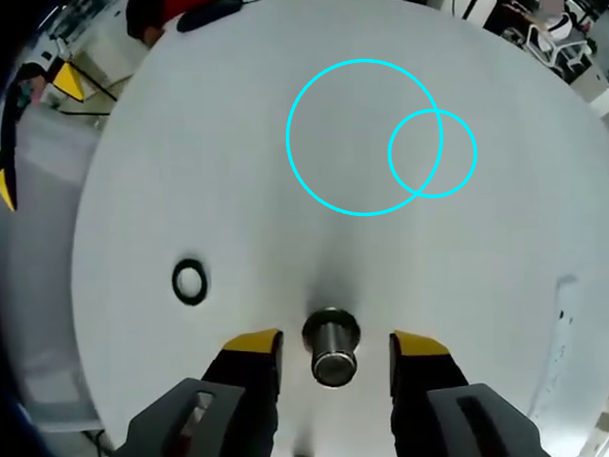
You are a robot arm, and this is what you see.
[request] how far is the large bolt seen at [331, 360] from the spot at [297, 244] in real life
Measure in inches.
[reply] 3.4 inches
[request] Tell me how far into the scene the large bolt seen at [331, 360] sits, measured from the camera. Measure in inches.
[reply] 3.1 inches
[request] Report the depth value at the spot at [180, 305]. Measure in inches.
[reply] 6.0 inches
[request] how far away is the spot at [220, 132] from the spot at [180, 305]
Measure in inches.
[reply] 5.7 inches
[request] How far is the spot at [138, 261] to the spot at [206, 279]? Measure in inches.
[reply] 3.0 inches
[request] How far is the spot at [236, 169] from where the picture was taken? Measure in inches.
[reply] 6.6 inches
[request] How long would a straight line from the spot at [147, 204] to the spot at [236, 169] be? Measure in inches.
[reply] 3.6 inches
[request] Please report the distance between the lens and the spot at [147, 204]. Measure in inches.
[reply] 6.8 inches
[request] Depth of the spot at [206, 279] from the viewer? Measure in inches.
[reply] 6.1 inches
